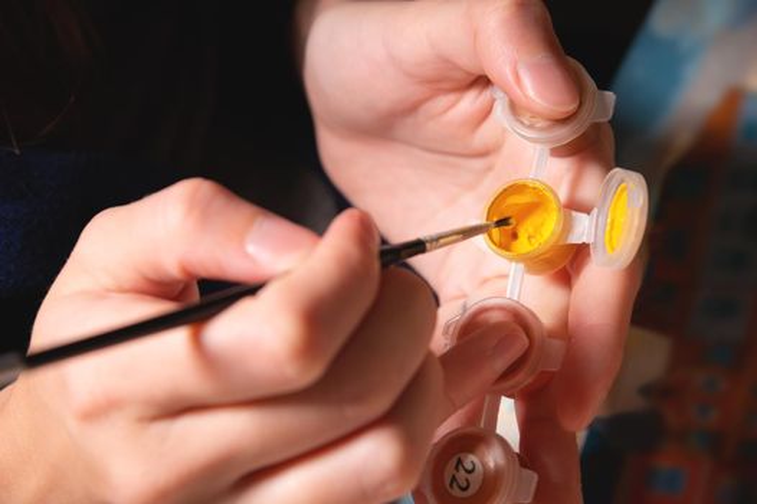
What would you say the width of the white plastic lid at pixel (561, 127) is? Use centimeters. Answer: about 2.6 centimetres
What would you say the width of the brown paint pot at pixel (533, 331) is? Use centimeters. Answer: about 2.5 centimetres
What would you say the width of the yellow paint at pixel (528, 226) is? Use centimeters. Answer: about 1.9 centimetres
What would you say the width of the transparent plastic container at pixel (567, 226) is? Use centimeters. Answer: about 1.8 centimetres
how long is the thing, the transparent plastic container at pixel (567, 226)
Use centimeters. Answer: about 3.8 centimetres
